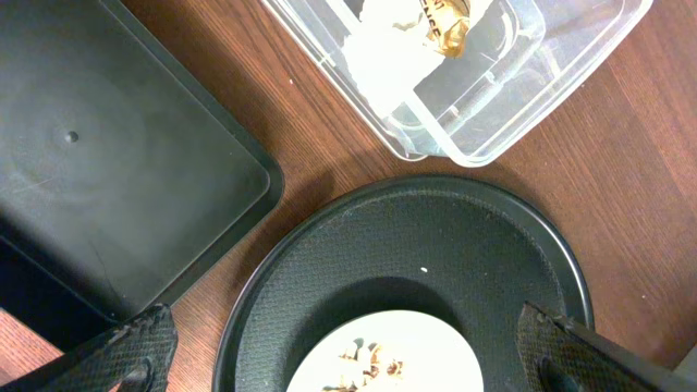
**Question:** To narrow the gripper's gap from the gold-brown wrapper, is a move to the left or to the right needed?
A: right
B: left
**Answer:** A

**Question:** In this frame, does nudging the black tray near <431, 245> right put more distance between it and the gripper?
A: Yes
B: No
**Answer:** A

**Question:** gripper needs to back off from the gold-brown wrapper — up or down in the frame?
A: down
B: up
**Answer:** A

